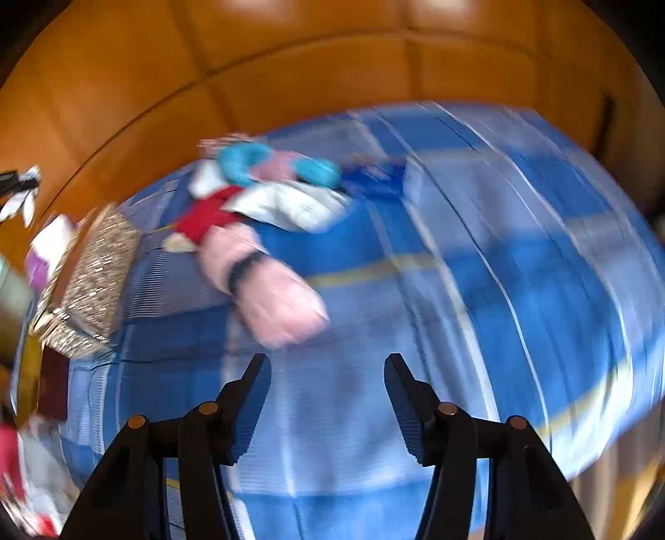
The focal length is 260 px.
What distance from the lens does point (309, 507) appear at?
4.44 inches

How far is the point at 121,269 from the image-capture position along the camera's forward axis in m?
0.23

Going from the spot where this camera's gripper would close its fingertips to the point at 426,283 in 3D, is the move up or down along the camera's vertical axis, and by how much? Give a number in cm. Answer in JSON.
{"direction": "up", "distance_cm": 4.1}

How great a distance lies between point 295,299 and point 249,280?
0.126 feet

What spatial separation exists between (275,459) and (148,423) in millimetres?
99

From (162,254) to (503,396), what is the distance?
1.209ft

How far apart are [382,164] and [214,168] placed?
20.0 cm

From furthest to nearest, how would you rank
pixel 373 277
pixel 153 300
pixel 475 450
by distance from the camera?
pixel 153 300, pixel 373 277, pixel 475 450

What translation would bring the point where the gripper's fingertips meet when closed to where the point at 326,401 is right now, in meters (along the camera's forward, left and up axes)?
(0.020, 0.001, -0.033)

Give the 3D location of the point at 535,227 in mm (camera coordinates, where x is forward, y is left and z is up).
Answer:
(183, -203, 62)

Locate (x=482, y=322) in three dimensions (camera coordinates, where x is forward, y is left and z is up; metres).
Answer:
(0.152, -0.106, -0.023)

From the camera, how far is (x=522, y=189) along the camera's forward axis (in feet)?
0.70

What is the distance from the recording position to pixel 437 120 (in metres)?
0.32

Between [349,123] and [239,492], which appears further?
[349,123]

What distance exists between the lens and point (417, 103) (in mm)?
374

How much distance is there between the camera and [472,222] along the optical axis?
0.662ft

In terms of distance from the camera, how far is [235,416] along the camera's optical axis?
7.1 centimetres

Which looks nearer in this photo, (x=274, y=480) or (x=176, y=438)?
(x=176, y=438)

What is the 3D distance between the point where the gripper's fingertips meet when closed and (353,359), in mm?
36

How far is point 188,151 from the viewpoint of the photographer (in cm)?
43.1

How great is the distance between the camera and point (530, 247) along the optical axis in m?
0.17

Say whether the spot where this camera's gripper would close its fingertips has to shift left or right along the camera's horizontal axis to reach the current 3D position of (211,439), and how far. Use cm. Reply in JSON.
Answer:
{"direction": "left", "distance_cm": 3.6}

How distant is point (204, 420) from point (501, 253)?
227 mm

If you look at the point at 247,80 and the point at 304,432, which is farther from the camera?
the point at 247,80

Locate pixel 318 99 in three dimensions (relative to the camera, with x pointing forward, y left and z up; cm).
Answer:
(39.6, 1.7, 37.0)

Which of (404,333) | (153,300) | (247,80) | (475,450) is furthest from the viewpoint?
(247,80)

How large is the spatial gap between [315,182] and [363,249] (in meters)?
0.10
